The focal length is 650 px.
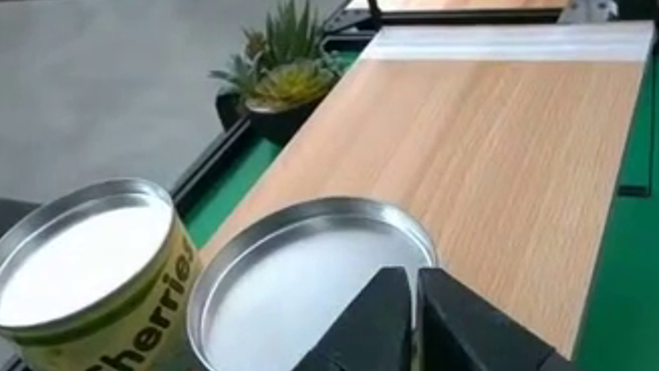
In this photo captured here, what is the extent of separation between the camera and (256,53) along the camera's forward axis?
0.660 m

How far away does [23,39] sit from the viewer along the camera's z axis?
3675mm

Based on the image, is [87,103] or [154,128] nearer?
[154,128]

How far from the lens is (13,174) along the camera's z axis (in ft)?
8.216

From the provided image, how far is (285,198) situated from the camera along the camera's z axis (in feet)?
1.191

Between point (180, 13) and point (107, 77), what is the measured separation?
0.629 m

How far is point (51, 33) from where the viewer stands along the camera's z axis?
362.5 centimetres

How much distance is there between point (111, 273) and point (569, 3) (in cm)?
62.9

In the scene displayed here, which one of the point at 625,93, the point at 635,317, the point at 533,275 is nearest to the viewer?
the point at 533,275

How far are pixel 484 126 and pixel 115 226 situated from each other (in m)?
0.223

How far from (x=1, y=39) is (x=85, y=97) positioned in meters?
1.299

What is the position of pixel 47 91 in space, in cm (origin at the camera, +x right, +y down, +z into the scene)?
(-128.9, -43.0, 302.1)

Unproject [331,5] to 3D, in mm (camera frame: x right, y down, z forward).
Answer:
(11, -830, 3002)

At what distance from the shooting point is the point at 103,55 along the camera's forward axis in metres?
3.206

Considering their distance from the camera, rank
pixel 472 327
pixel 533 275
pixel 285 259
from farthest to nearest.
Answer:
1. pixel 533 275
2. pixel 285 259
3. pixel 472 327

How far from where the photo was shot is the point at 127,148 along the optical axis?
95.89 inches

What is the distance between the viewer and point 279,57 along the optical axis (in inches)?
25.71

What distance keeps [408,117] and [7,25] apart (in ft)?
13.604

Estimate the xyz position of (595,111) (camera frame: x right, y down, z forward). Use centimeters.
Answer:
(14.4, -4.0, 34.8)

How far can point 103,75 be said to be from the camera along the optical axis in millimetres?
3009

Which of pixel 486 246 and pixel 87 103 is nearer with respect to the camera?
pixel 486 246

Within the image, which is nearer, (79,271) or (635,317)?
(79,271)

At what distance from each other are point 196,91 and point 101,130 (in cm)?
39.9
